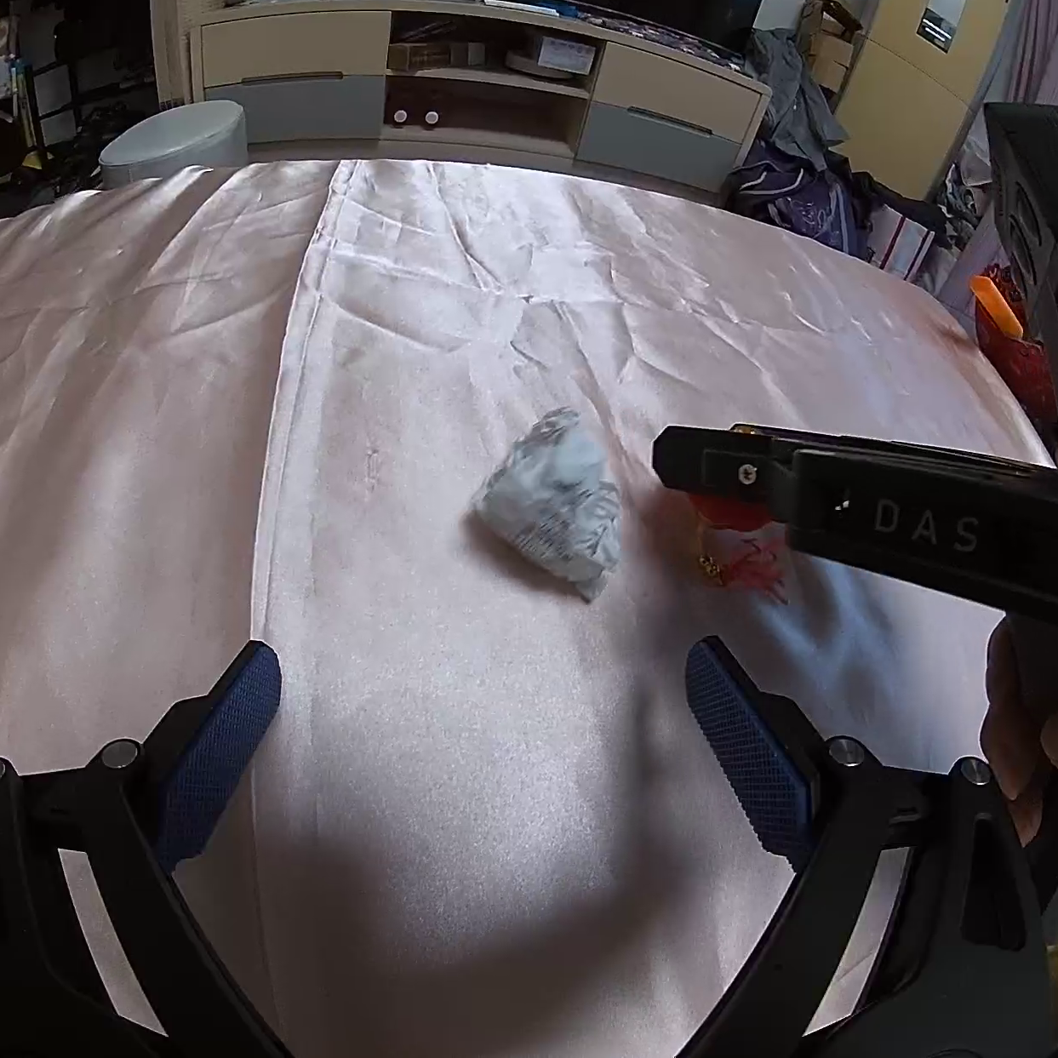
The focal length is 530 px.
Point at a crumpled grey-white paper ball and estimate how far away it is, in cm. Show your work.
Pixel: (554, 506)
Edge pixels: (508, 452), (620, 536)
Apparent size = √((620 - 508)² + (536 - 452)²) = 140 px
Real size ≈ 3.9 cm
Depth = focal length · real size / apparent size = 530 · 3.9 / 140 = 14.8 cm
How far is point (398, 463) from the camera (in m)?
0.162
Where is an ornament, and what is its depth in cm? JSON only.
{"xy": [729, 514], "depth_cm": 14.4}
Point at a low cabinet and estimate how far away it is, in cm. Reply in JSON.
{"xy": [477, 80], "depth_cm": 100.2}
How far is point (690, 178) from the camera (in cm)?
119.4
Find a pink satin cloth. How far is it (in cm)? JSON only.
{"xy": [60, 463], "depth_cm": 13.9}
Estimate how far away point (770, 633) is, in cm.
15.1
